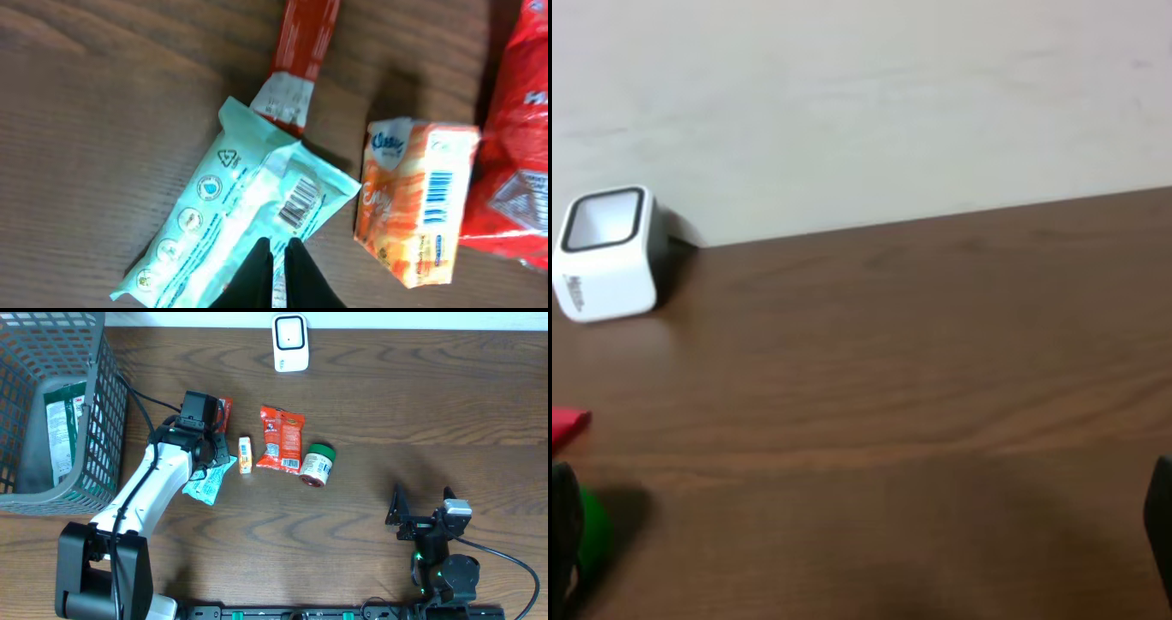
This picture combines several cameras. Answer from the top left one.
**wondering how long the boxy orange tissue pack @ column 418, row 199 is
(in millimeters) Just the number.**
74

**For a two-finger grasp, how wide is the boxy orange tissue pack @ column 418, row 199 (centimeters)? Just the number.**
5.3

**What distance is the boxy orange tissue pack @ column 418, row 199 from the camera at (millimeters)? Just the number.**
121

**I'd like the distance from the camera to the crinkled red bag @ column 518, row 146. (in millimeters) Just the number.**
139

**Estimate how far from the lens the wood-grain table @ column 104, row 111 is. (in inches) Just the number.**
5.9

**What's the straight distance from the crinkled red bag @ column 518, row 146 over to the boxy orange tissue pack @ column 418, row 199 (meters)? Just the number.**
0.067

